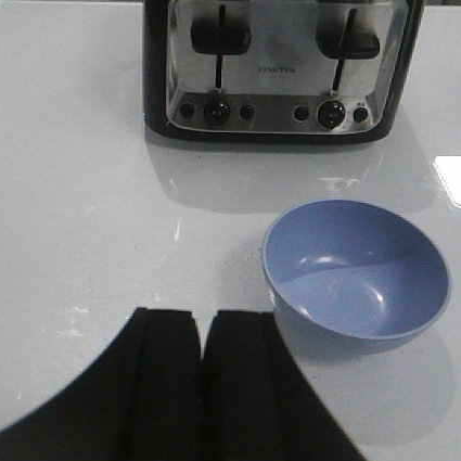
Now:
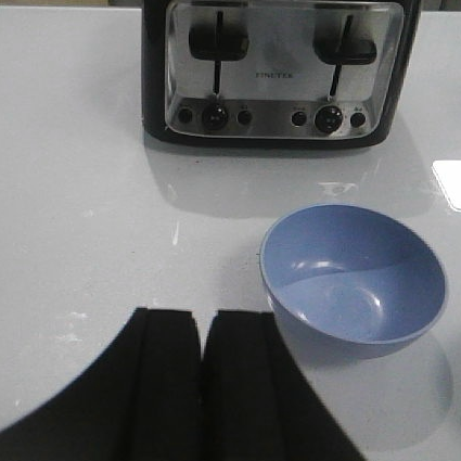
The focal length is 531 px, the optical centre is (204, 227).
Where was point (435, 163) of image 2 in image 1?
[437, 158]
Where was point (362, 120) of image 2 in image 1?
[365, 115]
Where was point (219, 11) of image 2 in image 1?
[221, 5]
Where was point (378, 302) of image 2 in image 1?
[380, 297]
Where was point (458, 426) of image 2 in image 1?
[460, 422]
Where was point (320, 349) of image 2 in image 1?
[322, 345]
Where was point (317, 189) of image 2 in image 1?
[319, 184]
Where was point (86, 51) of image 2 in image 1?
[87, 46]
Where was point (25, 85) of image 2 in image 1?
[26, 80]
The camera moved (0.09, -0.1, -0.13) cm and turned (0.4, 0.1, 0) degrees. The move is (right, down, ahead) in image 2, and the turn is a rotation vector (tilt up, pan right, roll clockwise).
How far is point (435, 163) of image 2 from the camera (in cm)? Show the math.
In image 1: (437, 158)
Lens distortion: small
Without the rotation = (437, 158) rotated by (-0.4, -0.1, 0) degrees = (436, 162)
Parallax in x = 436 - 435 = 1 px, too small to triangulate
Estimated depth ≈ 56.7 cm
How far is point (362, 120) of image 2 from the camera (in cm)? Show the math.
In image 1: (365, 115)
Lens distortion: small
Without the rotation = (365, 115) rotated by (-0.4, -0.1, 0) degrees = (364, 119)
Parallax in x = 364 - 362 = 2 px, too small to triangulate
Estimated depth ≈ 54.0 cm
